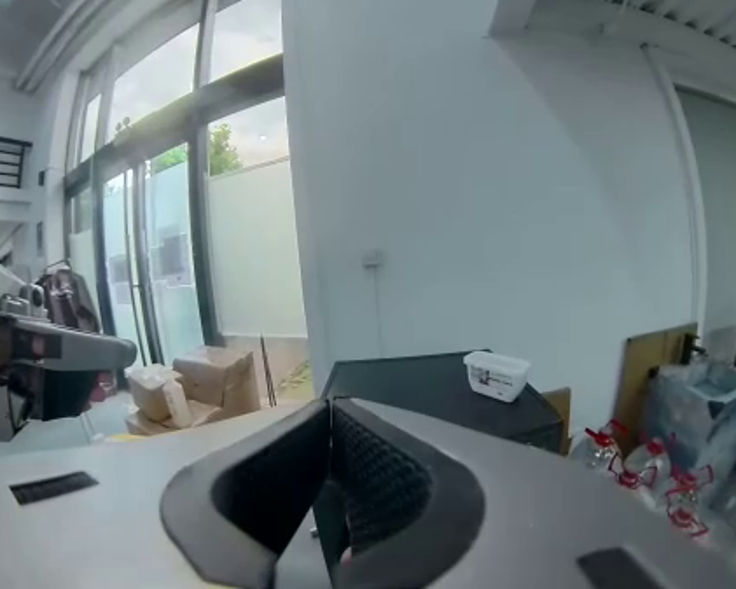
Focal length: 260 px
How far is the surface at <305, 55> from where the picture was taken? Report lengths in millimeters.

1162

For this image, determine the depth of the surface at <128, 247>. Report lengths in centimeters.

188.1

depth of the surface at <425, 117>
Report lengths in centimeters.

115.4

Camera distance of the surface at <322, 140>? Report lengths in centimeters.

124.2

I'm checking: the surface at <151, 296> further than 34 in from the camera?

Yes

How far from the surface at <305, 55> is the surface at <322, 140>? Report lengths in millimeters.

610

